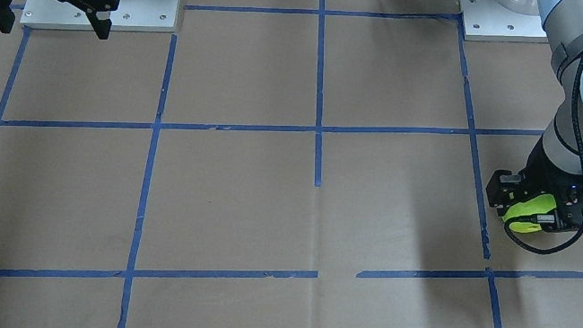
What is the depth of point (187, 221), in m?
0.887
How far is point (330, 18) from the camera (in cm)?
108.6
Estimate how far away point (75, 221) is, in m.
0.875
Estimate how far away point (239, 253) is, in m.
0.863
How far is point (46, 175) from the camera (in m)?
0.908
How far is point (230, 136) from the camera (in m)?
0.958
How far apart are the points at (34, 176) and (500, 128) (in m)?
0.702
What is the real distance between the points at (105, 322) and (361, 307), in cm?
33.0
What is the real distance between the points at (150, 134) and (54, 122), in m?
0.147
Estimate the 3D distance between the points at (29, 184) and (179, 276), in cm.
27.1
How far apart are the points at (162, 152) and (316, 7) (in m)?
0.374
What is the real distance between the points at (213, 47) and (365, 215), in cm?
39.5
